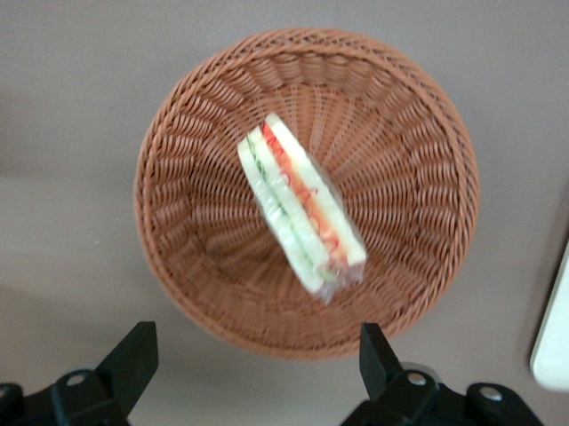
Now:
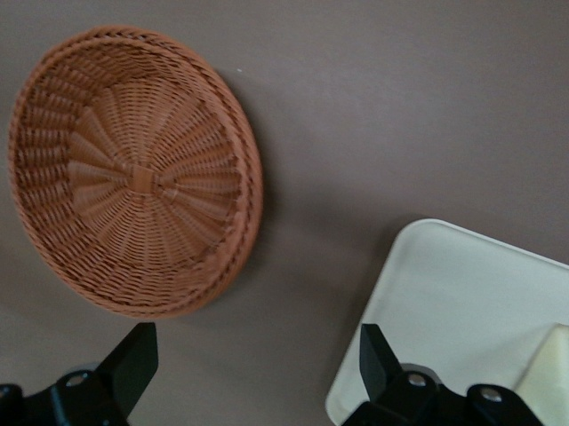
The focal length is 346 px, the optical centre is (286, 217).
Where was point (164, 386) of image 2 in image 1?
[348, 413]
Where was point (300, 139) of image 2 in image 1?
[468, 114]
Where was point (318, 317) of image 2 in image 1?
[508, 289]
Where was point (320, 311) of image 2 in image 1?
[509, 282]
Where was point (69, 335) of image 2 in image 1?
[226, 399]
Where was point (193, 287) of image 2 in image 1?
[396, 303]
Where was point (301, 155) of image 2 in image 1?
[472, 131]
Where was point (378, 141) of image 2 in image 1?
[553, 94]
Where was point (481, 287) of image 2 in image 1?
out of view
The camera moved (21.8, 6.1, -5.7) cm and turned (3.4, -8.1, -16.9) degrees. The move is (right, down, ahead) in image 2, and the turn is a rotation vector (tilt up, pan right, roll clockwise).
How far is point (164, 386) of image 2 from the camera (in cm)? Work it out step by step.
In image 1: (348, 413)
Lens distortion: small
Corrected for the turn = (348, 413) rotated by (-3.4, 8.1, 16.9) degrees = (335, 464)
Disparity in x = 335 − 164 = 171 px
Pixels from centre = 335 − 286 = 49 px
Depth = (focal length × move right − pixels from centre × move ahead) ÷ disparity = (346 × 21.8 − 49 × (-5.7)) ÷ 171 = (7542.8 − (-279.3)) ÷ 171 = 7822.1 ÷ 171 = 45.7 cm
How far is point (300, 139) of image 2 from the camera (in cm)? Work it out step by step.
In image 1: (468, 114)
Lens distortion: small
Corrected for the turn = (468, 114) rotated by (-3.4, 8.1, 16.9) degrees = (555, 196)
Disparity in x = 555 − 300 = 255 px
Pixels from centre = 555 − 286 = 269 px
Depth = (focal length × move right − pixels from centre × move ahead) ÷ disparity = (346 × 21.8 − 269 × (-5.7)) ÷ 255 = (7542.8 − (-1533.3)) ÷ 255 = 9076.1 ÷ 255 = 35.6 cm
